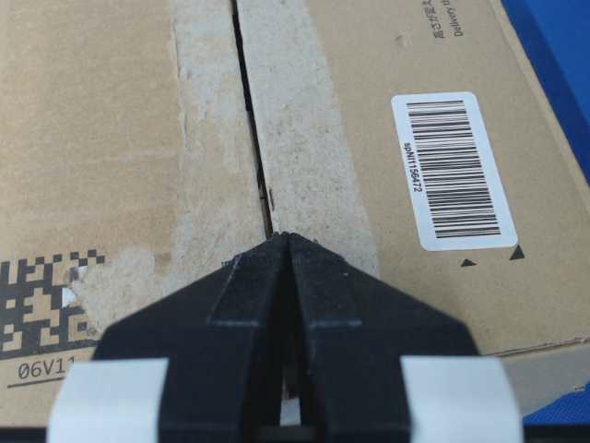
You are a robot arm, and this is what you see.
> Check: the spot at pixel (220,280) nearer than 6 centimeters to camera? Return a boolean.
false
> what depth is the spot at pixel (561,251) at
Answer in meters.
0.151 meters
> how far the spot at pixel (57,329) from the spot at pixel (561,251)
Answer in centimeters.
12.5 centimeters
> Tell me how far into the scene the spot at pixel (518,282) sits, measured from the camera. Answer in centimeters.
14.7 centimeters
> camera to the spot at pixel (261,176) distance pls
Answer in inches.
6.4 inches
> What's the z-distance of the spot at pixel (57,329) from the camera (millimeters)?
142 millimeters
